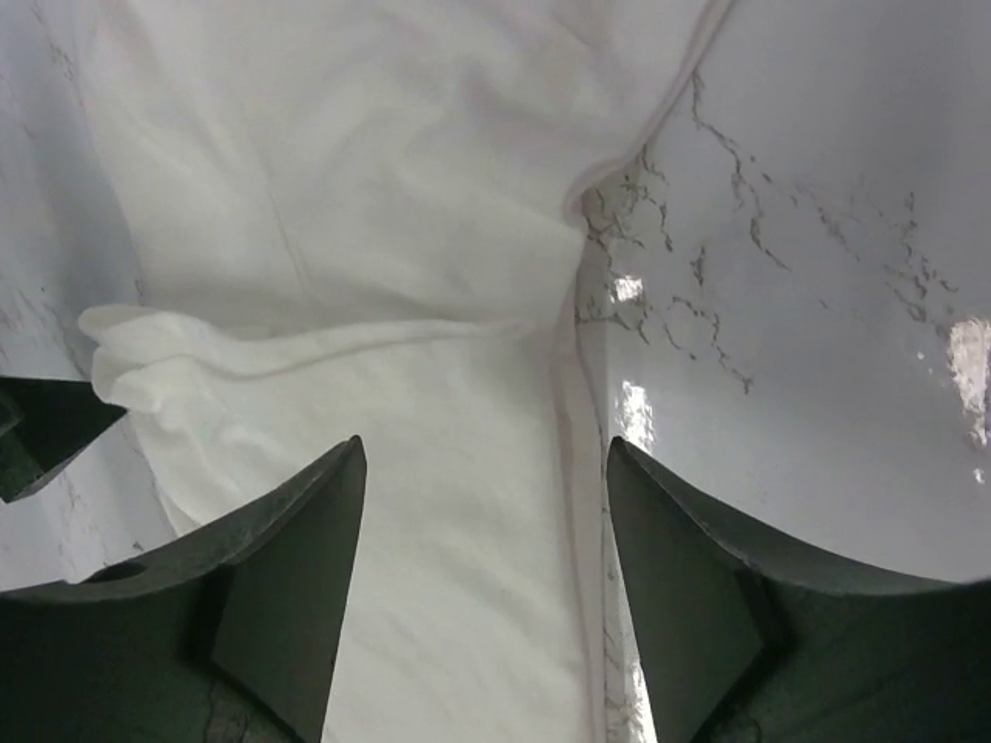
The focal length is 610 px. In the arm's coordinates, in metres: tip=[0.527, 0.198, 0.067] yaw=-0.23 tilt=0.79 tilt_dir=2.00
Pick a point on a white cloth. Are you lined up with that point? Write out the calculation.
White cloth: at (349, 178)
Spot straight below the gripper: (568, 402)
Offset right in the image ≈ -0.084 m
Offset up in the image ≈ 0.069 m
Image right, in the arm's axes = (cos(yaw), sin(yaw)) = (cos(-0.23), sin(-0.23)) = (0.974, -0.228)
Image up, in the arm's axes = (-sin(yaw), cos(yaw)) = (0.228, 0.974)
Move = offset right * image right + offset up * image up = -0.084 * (0.974, -0.228) + 0.069 * (0.228, 0.974) = (-0.066, 0.086) m
Target = tip + move = (0.527, 0.198) + (-0.066, 0.086) = (0.461, 0.284) m
Length of the move = sqrt((-0.066)^2 + 0.086^2) = 0.108 m
Lined up (within 0.02 m)? 0.108 >= 0.02, so no
